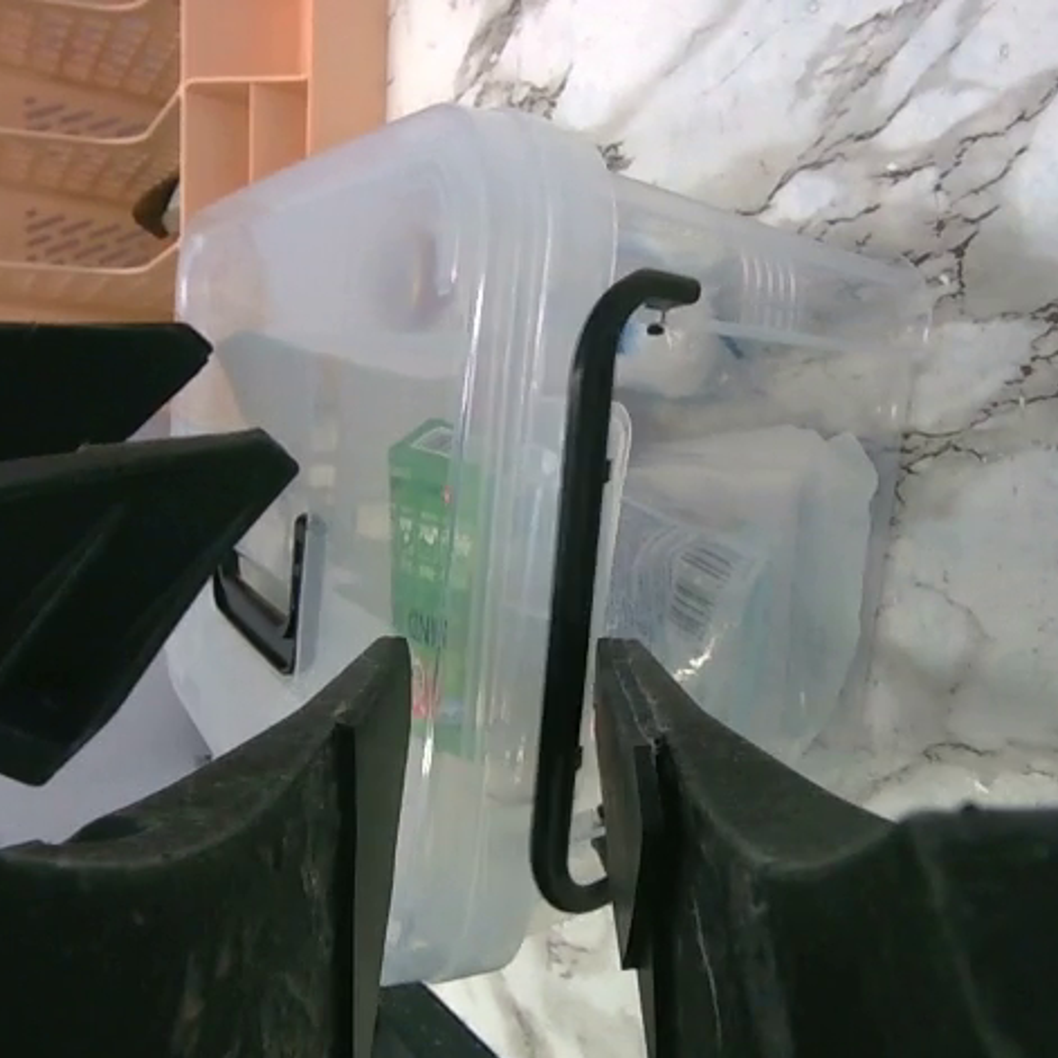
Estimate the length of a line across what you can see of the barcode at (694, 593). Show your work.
True span ≈ 2.3 cm
Opposite edges: (679, 629), (714, 546)
Span in pixels = sqrt((714 - 679)^2 + (629 - 546)^2) = 90 px
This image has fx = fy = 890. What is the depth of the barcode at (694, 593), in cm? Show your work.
Distance = focal length * true span / span in pixels = 890 * 2.3 / 90 = 22.7 cm
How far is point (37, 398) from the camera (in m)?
0.252
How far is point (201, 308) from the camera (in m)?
0.278
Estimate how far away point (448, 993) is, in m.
0.437
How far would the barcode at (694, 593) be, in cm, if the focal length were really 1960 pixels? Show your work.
Distance = focal length * true span / span in pixels = 1960 * 2.3 / 90 = 50.1 cm
